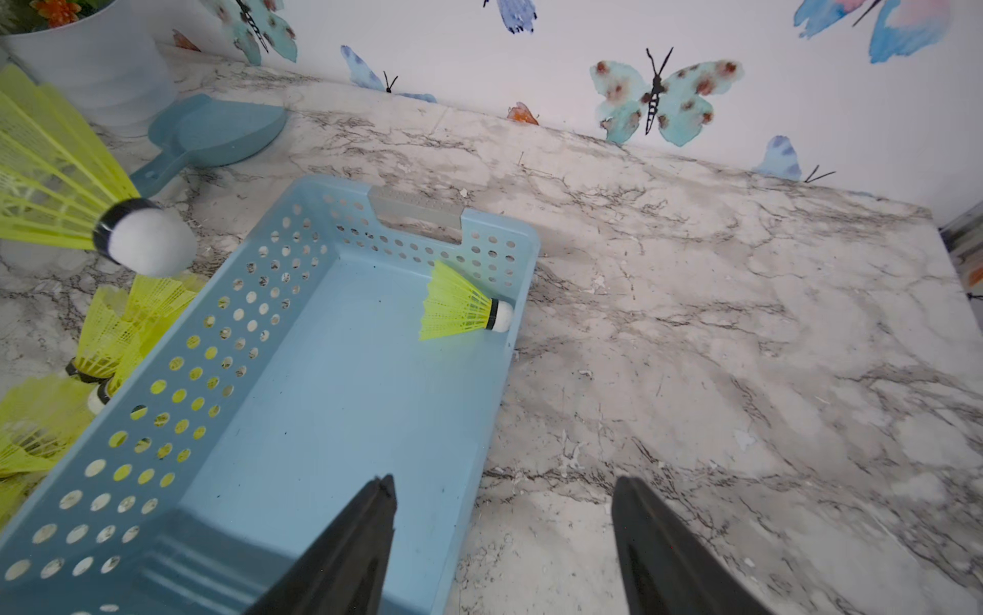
Measure the gap from the fingertips to the shuttlecock at (458,310).
Answer:
around 19.0 centimetres
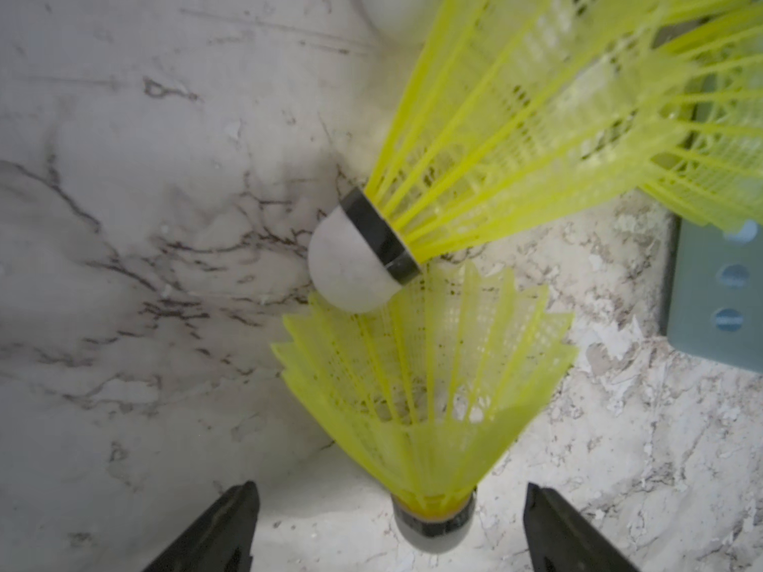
Measure the gap from the fingertips to the shuttlecock at (426,378).
Answer:
around 3.6 centimetres
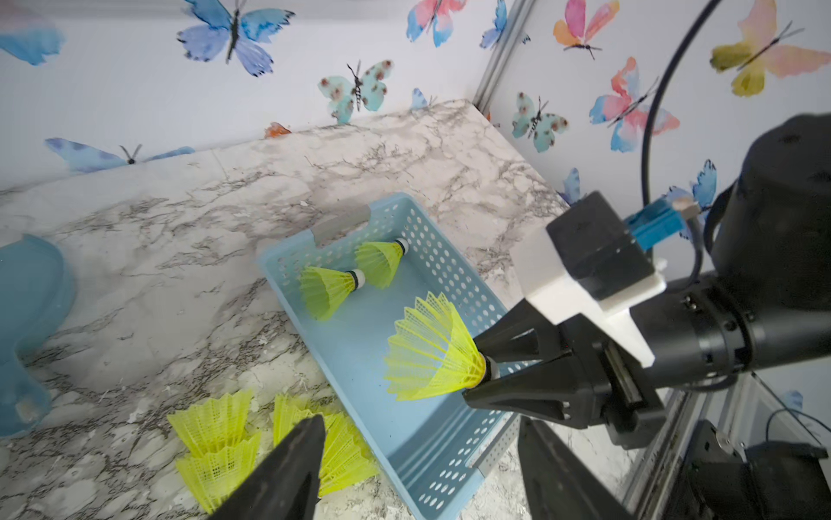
Measure the gap from the fingertips to the shuttlecock at (376,255).
Answer:
around 31.2 centimetres
